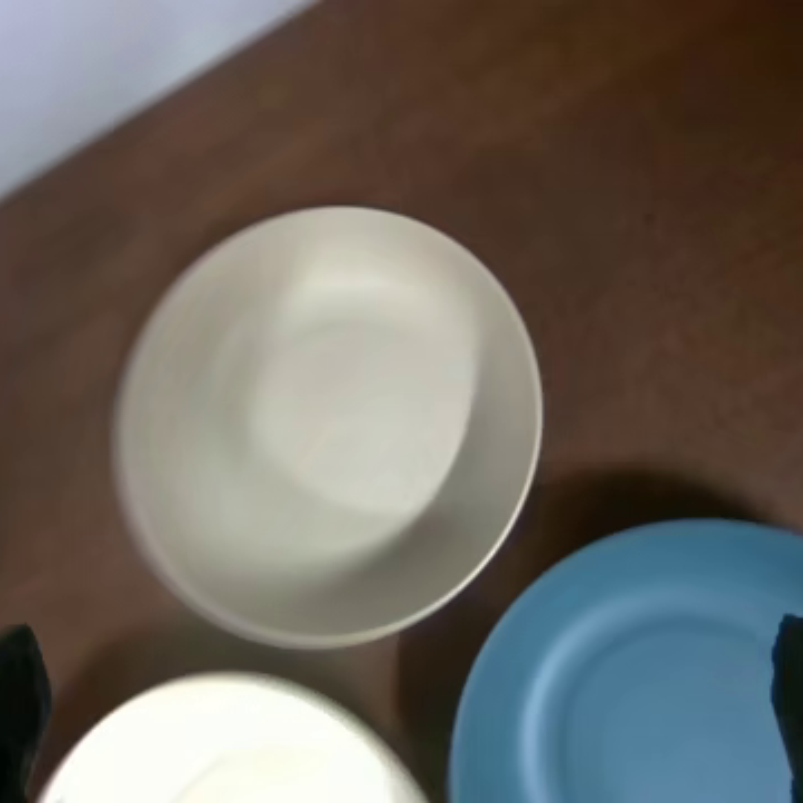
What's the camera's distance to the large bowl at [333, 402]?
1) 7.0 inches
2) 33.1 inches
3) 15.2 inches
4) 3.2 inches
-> 3)
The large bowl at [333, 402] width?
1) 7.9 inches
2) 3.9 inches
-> 1)
